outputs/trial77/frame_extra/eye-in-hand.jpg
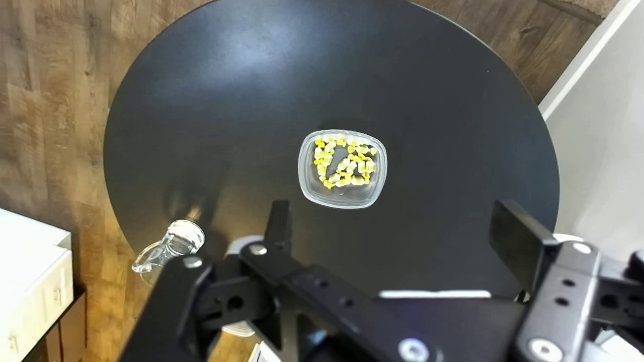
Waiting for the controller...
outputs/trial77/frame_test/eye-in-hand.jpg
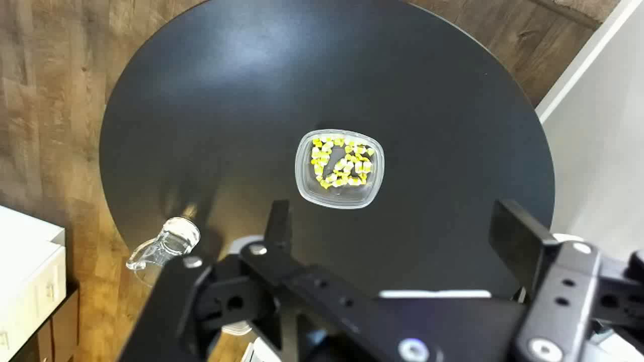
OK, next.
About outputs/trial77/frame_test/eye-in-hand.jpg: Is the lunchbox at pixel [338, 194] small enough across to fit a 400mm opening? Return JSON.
{"estimate": true}

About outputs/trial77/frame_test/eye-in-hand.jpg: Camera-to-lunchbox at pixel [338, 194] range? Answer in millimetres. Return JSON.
{"estimate_mm": 804}

